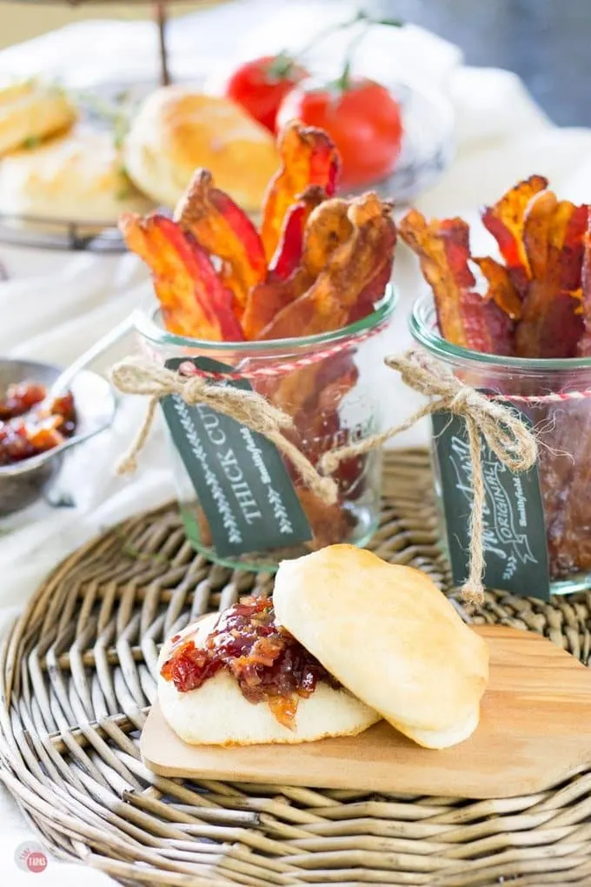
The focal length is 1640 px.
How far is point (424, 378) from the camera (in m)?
0.635
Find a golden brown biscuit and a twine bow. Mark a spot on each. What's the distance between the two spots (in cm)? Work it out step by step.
Golden brown biscuit: at (387, 640), depth ~ 58.9 cm
Twine bow: at (478, 424), depth ~ 62.4 cm
Offset across the image ~ 8.6 cm
Depth offset = 62.4 - 58.9 = 3.5 cm
Distance = sqrt(offset across the image**2 + depth offset**2) = sqrt(8.6**2 + 3.5**2) = 9.3 cm
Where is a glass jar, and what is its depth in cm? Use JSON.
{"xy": [314, 411], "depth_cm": 68.7}
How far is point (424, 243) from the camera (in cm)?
66.2
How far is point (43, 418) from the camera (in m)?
0.786
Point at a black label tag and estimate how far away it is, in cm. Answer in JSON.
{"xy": [235, 475], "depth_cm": 69.3}
